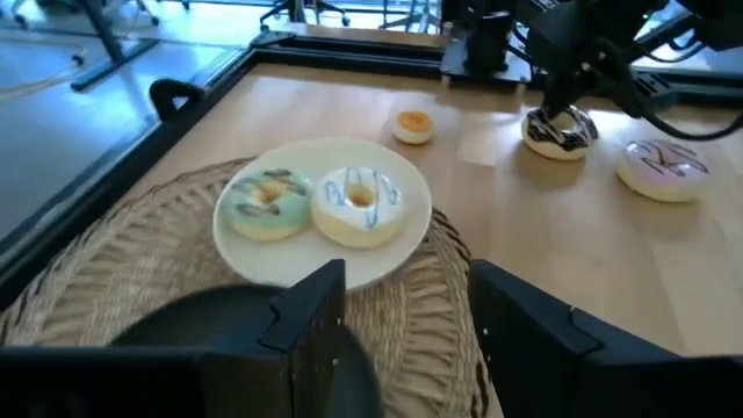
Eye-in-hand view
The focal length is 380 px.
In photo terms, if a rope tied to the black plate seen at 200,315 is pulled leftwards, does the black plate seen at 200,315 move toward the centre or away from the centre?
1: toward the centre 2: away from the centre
2
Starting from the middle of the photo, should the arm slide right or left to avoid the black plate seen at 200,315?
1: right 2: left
1
